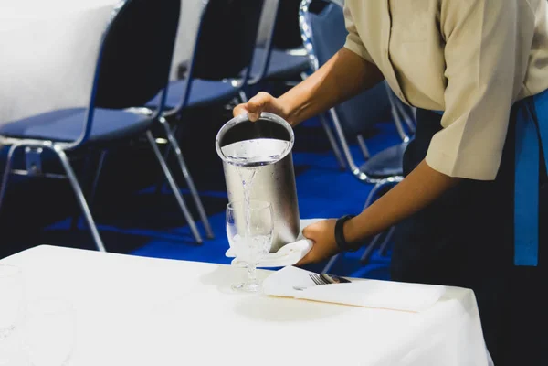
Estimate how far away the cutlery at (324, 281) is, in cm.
265.4
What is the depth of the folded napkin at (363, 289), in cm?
259.4
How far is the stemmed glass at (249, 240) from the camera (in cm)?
267.1
